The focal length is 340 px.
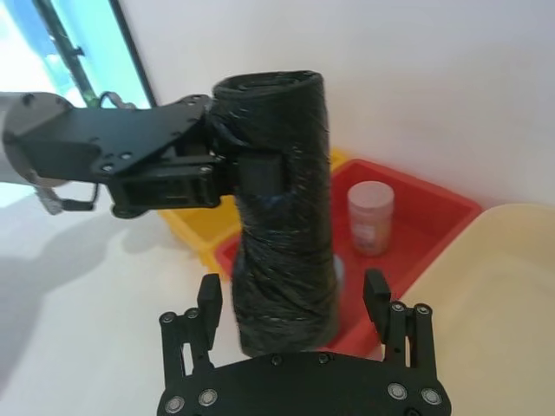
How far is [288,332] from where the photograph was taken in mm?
191

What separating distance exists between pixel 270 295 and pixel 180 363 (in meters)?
0.064

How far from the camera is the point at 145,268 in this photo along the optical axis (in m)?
0.463

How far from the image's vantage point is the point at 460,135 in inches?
14.57

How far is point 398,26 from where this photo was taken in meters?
0.354

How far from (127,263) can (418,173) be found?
1.346 feet

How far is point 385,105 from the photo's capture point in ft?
1.363

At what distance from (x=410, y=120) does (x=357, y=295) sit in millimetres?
214

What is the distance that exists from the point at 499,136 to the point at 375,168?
0.141 m

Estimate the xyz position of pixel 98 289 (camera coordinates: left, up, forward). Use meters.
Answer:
(0.240, -0.108, 0.449)

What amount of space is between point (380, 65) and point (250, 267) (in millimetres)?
318

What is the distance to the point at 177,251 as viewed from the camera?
1.562 feet

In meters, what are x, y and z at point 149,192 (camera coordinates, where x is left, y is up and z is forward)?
(0.053, 0.006, 0.139)

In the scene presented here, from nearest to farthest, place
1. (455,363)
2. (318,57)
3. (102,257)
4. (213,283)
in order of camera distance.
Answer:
(213,283) → (455,363) → (318,57) → (102,257)

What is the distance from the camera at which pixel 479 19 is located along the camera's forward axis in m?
0.301

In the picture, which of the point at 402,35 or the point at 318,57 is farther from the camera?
the point at 318,57

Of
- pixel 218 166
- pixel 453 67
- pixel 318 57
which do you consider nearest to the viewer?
pixel 218 166

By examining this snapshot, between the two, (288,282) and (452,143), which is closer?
(288,282)

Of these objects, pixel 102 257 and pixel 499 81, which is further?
pixel 102 257

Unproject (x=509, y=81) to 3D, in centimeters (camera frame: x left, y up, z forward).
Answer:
(-21.2, 11.6, 31.0)

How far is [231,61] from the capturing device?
58.8cm

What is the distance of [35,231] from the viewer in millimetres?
564

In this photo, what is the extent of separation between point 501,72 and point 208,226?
1.308ft
